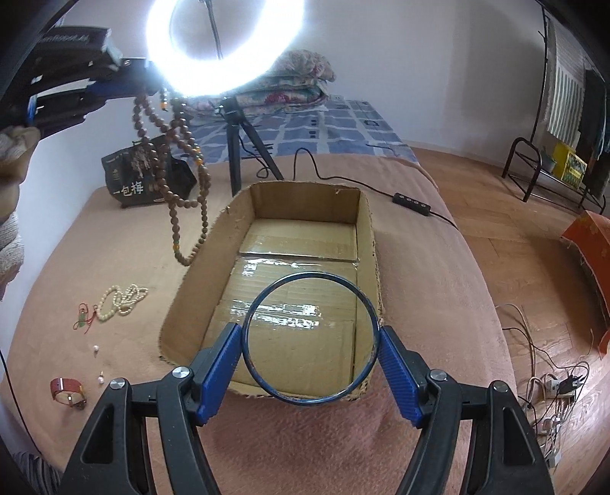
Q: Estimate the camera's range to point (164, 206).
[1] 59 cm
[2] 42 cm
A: 2
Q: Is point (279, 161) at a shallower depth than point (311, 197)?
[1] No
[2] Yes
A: 1
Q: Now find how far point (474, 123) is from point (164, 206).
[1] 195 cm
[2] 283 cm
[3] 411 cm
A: 1
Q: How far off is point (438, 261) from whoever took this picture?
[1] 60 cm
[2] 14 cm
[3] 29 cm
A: 3
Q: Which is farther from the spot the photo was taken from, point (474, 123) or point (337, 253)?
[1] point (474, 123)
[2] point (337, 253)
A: 1
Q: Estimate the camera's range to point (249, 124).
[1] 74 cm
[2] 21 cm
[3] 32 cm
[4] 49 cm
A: 3
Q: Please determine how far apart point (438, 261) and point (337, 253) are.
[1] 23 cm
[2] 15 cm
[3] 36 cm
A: 2
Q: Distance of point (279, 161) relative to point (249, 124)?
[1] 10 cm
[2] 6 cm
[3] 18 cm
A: 3
